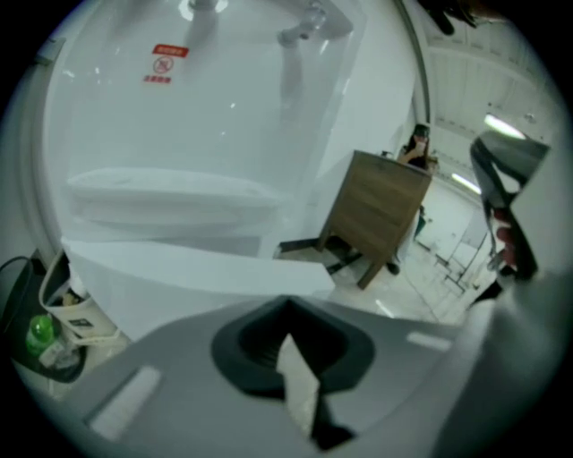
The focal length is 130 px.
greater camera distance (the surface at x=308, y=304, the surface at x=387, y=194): surface at x=387, y=194
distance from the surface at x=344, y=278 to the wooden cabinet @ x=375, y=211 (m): 0.443
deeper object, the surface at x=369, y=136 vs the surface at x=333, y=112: surface at x=369, y=136
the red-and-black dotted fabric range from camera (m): Not visible
